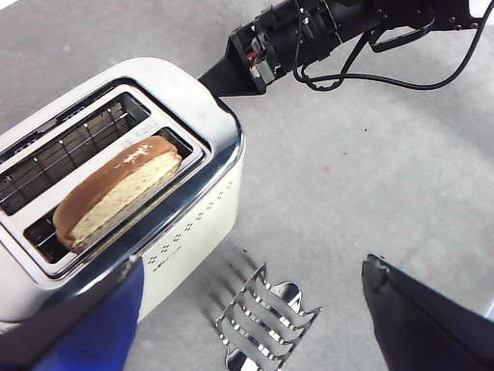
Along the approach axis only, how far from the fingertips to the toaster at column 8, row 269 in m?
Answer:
0.156 metres
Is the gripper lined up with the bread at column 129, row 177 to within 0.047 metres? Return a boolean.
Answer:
False
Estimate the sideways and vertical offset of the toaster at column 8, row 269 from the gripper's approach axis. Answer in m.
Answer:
Left 0.174 metres, then down 0.095 metres
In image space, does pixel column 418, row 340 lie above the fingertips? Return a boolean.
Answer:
False
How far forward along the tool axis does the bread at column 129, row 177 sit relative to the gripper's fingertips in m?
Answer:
0.165 metres
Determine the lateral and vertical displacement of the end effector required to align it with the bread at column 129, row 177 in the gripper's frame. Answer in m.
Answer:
Left 0.085 metres, then down 0.029 metres
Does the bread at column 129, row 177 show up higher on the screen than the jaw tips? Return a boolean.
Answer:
True
